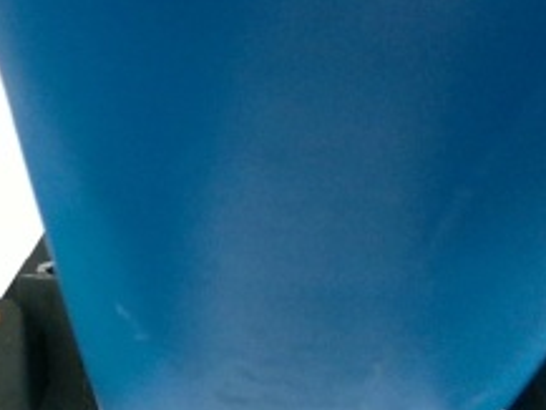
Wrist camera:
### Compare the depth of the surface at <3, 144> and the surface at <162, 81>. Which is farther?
The surface at <3, 144>

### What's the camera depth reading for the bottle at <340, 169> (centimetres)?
4.3 cm

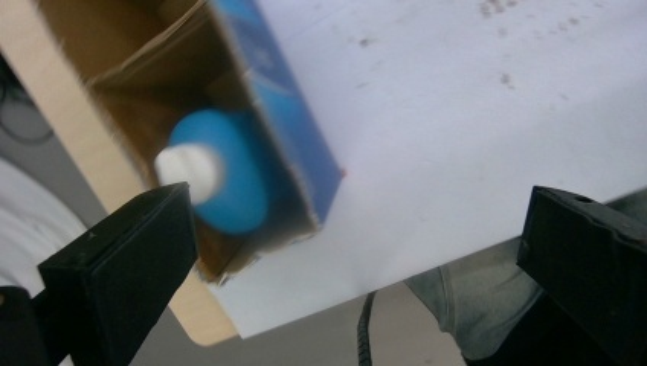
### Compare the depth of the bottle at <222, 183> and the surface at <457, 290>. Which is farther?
The surface at <457, 290>

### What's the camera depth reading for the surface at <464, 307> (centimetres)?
47.7 cm

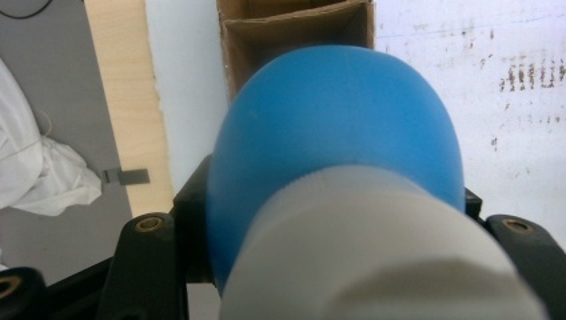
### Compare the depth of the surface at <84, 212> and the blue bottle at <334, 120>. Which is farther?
The surface at <84, 212>

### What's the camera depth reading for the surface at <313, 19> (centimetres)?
20.1 cm

